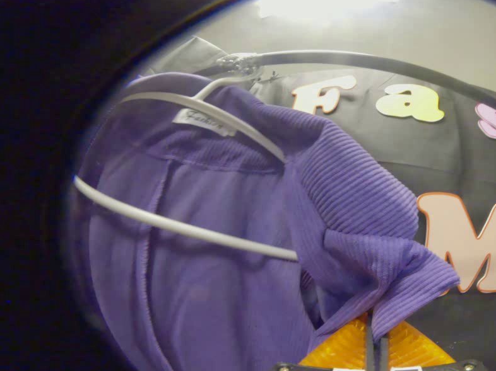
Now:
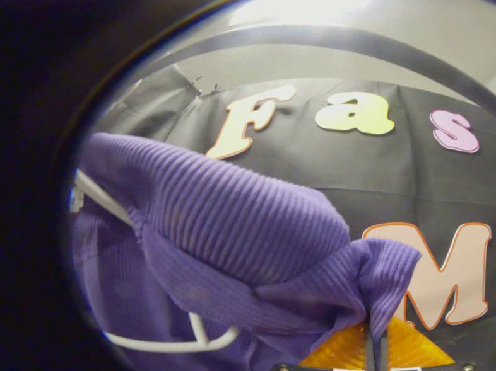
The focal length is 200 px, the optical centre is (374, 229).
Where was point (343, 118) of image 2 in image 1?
[400, 107]
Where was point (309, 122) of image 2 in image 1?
[371, 108]
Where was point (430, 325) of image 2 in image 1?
[462, 288]
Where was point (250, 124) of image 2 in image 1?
[319, 107]
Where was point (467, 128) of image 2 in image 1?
out of view
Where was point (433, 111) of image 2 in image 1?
[478, 104]
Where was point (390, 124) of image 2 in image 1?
[441, 113]
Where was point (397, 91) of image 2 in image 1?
[446, 85]
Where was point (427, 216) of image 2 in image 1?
[470, 192]
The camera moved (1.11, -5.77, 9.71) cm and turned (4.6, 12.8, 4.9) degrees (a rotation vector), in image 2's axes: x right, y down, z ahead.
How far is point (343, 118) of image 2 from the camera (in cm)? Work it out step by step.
In image 1: (400, 107)
Lens distortion: too large to triangulate
Estimated depth ≈ 52.3 cm
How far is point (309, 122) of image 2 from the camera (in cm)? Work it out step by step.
In image 1: (371, 108)
Lens distortion: too large to triangulate
Estimated depth ≈ 49.5 cm
